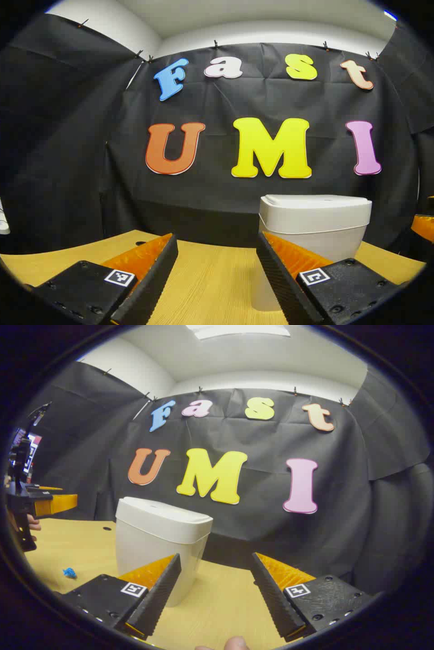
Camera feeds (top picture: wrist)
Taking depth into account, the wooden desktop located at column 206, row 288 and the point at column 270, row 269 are 13.0 inches apart.
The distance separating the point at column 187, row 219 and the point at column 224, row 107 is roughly 22.7 inches.
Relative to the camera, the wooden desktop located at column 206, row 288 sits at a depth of 11.7 inches.
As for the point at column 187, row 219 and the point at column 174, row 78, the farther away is the point at column 174, row 78.
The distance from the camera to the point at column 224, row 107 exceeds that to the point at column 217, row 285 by 16.7 inches.
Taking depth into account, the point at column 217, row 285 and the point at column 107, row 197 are 28.5 inches apart.
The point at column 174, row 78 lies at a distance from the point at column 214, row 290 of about 43.2 inches.
